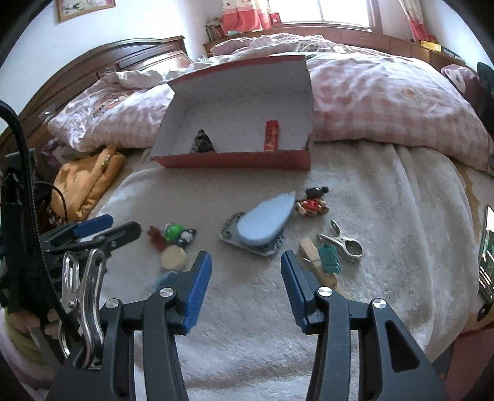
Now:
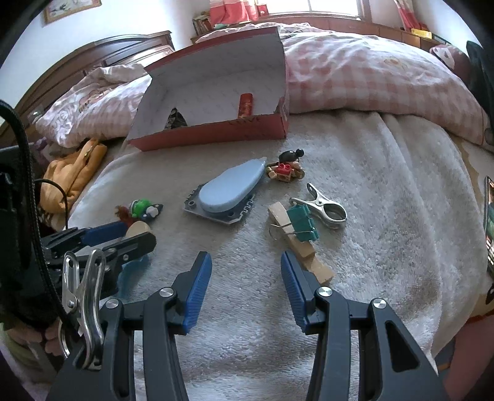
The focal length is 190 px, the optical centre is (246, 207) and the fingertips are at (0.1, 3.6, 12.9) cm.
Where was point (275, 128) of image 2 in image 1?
[302, 162]
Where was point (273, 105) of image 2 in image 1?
[298, 135]
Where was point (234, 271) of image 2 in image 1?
[269, 296]
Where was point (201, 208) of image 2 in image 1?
[238, 240]
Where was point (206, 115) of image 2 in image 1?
[232, 139]
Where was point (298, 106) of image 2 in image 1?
[320, 135]
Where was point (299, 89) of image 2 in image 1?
[322, 119]
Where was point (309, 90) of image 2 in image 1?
[331, 120]
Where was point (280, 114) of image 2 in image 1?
[308, 151]
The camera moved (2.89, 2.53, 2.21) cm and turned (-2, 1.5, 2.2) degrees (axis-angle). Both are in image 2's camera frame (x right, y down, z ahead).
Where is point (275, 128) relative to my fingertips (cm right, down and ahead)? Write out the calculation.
Same point in image 1: (302, 162)
Lens distortion: too large to triangulate
Depth ~ 21.6 cm
Right of the camera ~ 3.5 cm
Down from the camera ~ -9.6 cm
Offset = (right, down, depth) - fingertips = (3.5, -9.6, 21.6) - (0.1, 3.6, 12.9) = (3.4, -13.2, 8.7) cm
If I closed now, would that point be between the fingertips? no
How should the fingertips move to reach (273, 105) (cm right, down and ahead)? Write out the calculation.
Same point in image 1: (298, 135)
Lens distortion: too large to triangulate
Depth ~ 25.2 cm
Right of the camera ~ 3.9 cm
Down from the camera ~ -15.3 cm
Offset = (right, down, depth) - fingertips = (3.9, -15.3, 25.2) - (0.1, 3.6, 12.9) = (3.8, -18.9, 12.3) cm
If I closed now, would that point be between the fingertips? no
